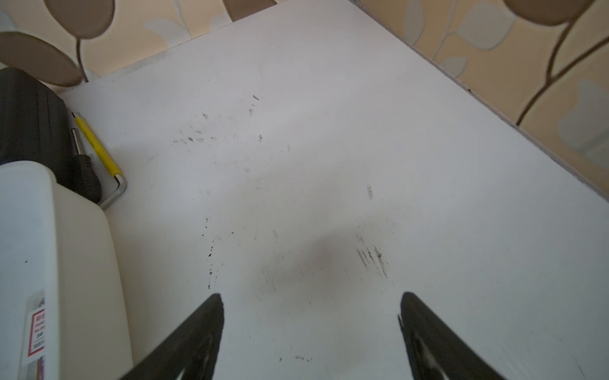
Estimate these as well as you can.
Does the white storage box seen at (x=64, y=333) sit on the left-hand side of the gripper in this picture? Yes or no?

yes

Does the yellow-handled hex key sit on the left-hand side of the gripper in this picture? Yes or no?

yes

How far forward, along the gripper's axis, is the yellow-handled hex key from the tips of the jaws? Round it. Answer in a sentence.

It's 7 inches.

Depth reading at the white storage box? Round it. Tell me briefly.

5 inches, roughly.

